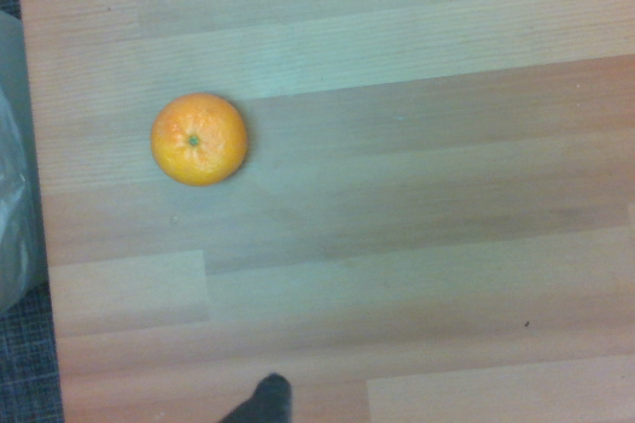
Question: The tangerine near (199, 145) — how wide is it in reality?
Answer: 0.053 m

